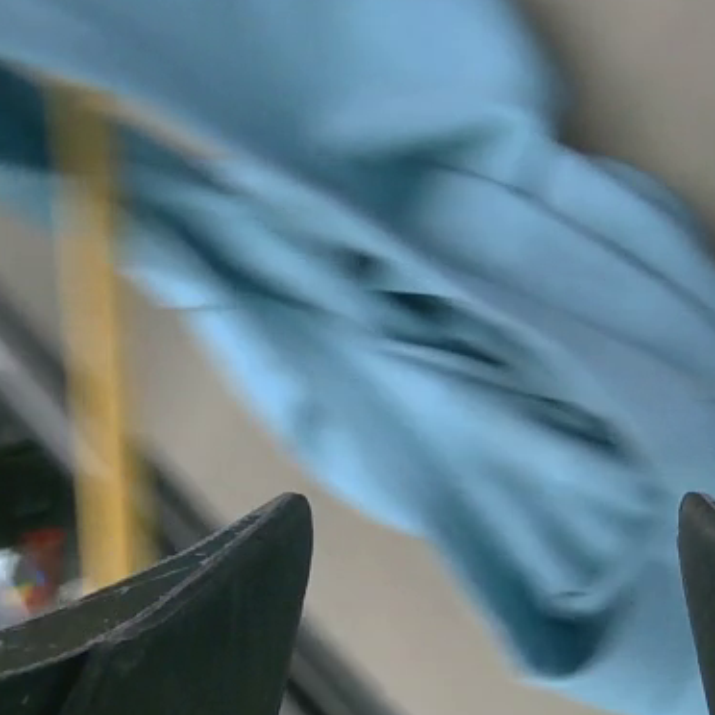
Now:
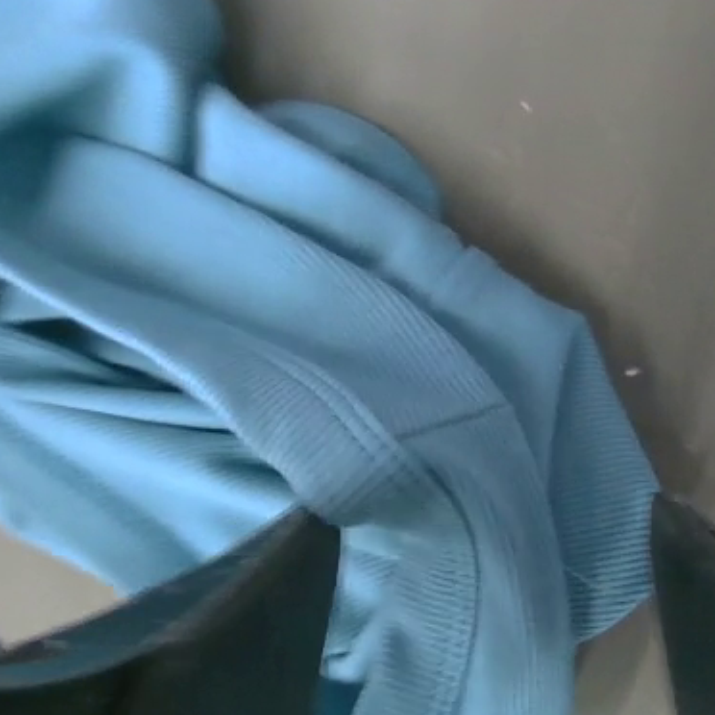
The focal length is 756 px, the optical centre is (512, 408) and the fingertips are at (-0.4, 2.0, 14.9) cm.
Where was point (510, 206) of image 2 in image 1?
out of view
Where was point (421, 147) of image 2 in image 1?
[699, 202]
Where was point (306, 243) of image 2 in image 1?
[624, 262]
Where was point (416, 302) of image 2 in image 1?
[701, 313]
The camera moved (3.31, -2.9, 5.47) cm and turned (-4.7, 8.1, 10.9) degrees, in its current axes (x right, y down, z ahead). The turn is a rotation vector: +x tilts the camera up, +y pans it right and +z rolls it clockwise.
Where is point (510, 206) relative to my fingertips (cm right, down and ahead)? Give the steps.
In image 1: out of view, so can't triangulate
Depth by eye ≈ 17.6 cm
Right of the camera = (x - centre x) * depth / focal length = (510 - 512) * 17.6 / 756 = 0.0 cm
Down from the camera = (y - centre y) * depth / focal length = (206 - 408) * 17.6 / 756 = -4.7 cm
From the fingertips = (right, down, depth) - fingertips = (0.0, -4.7, 17.6) - (-0.4, 2.0, 14.9) = (0.4, -6.7, 2.7) cm
Between the fingers? no
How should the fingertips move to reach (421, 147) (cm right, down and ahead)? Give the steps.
In image 1: (699, 202)
Lens distortion: small
With the camera's turn undone = (699, 202) rotated by (4.7, -8.1, -10.9) degrees = (545, 117)
Parallax in x = 545 - 421 = 124 px
Pixels from centre = 545 - 512 = 33 px
Depth = (focal length * move right - pixels from centre * move ahead) / parallax = (756 * 3.31 - 33 * 5.47) / 124 = (2502.36 - 180.51) / 124 = 2321.85 / 124 = 18.7 cm
Right of the camera = (x - centre x) * depth / focal length = (421 - 512) * 18.7 / 756 = -2.3 cm
Down from the camera = (y - centre y) * depth / focal length = (147 - 408) * 18.7 / 756 = -6.5 cm
From the fingertips = (right, down, depth) - fingertips = (-2.3, -6.5, 18.7) - (-0.4, 2.0, 14.9) = (-1.9, -8.5, 3.8) cm
Between the fingers? no
